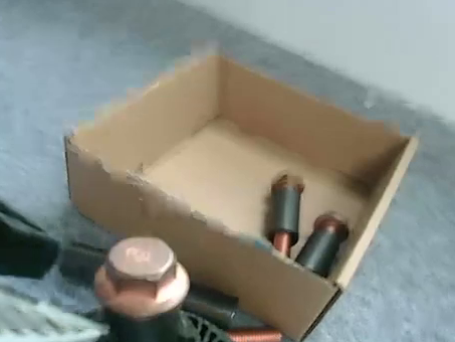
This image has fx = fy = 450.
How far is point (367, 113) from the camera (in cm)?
40.0
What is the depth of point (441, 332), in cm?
24.5
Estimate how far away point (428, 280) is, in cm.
27.1
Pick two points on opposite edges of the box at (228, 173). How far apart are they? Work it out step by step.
Real size ≈ 15.3 cm
Edge pixels: (105, 110), (368, 245)
Apparent size = √((368 − 105)² + (245 − 110)²) = 296 px
